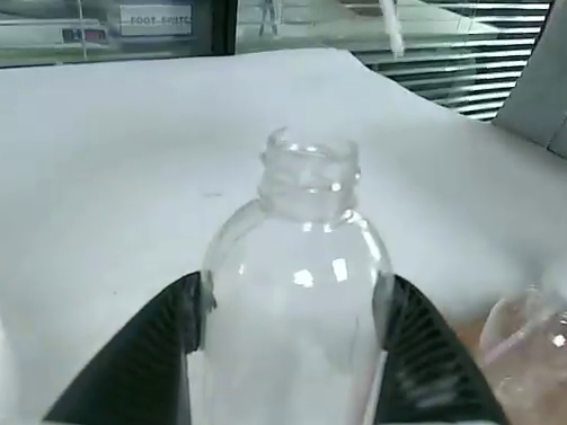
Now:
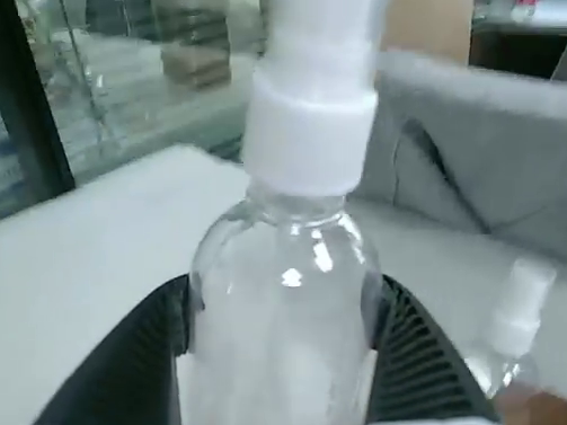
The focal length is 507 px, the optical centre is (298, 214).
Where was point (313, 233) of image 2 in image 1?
moved
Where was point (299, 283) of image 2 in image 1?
moved
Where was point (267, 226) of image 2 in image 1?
moved
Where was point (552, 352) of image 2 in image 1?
out of view
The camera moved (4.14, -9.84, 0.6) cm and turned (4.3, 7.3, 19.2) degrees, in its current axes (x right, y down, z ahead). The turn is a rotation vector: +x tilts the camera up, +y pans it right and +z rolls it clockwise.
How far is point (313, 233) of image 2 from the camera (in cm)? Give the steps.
In image 1: it moved, so can't triangulate
Depth ~ 10.5 cm
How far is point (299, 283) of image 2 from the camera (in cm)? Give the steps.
In image 1: it moved, so can't triangulate
Depth ~ 10.5 cm
